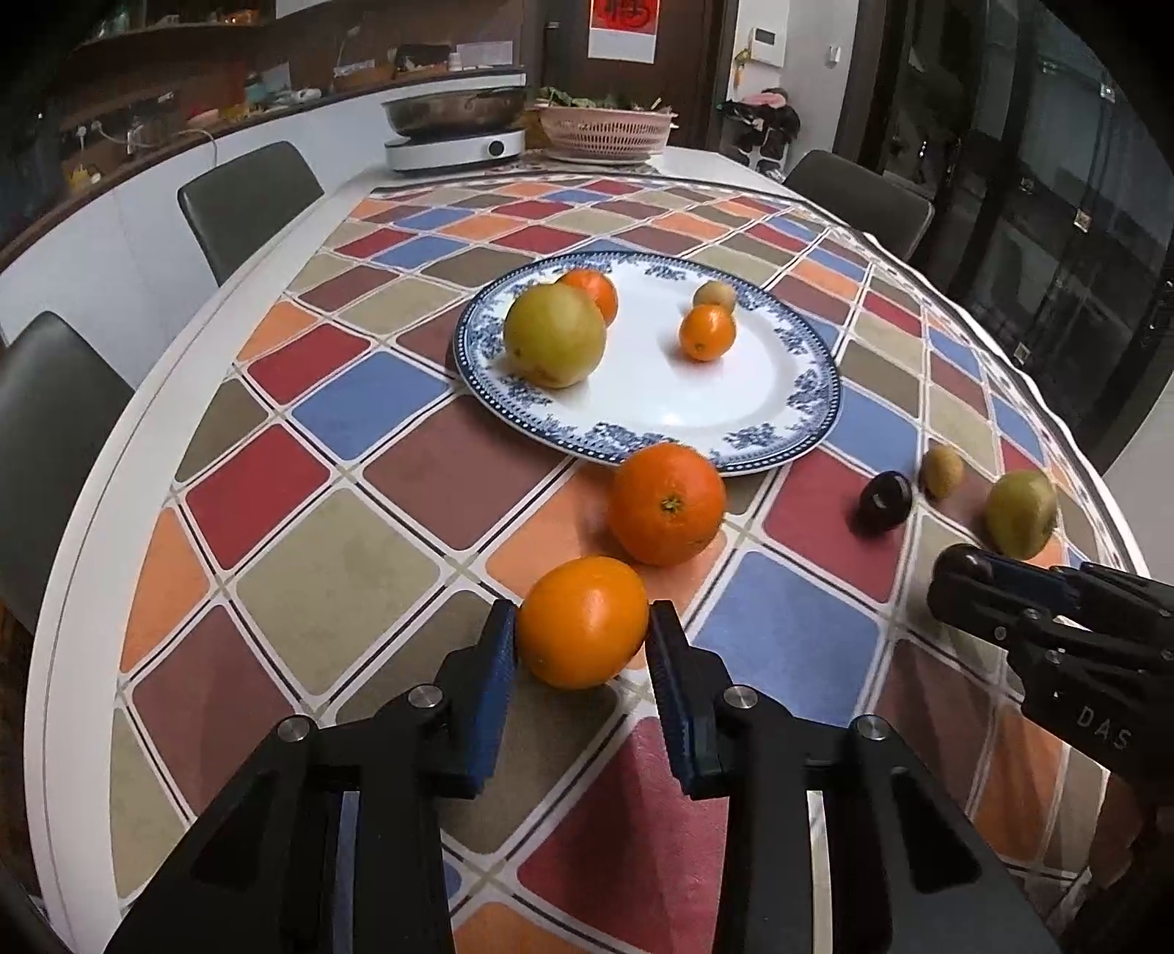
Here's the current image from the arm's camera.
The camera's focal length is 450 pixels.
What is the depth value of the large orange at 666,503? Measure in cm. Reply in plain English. From where the picture was taken, the large orange at 666,503 is about 13.8 cm away.
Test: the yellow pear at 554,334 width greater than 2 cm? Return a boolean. true
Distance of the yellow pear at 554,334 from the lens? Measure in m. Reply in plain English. The estimated depth of the yellow pear at 554,334 from the camera is 0.184 m.
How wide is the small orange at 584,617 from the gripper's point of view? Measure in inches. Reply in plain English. The real width of the small orange at 584,617 is roughly 1.3 in.
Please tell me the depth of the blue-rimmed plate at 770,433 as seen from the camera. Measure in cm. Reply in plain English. The range from the camera to the blue-rimmed plate at 770,433 is 19.2 cm.
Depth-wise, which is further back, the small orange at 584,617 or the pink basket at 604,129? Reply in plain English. Ranking the small orange at 584,617 and the pink basket at 604,129 by depth, the farther comes out as the pink basket.
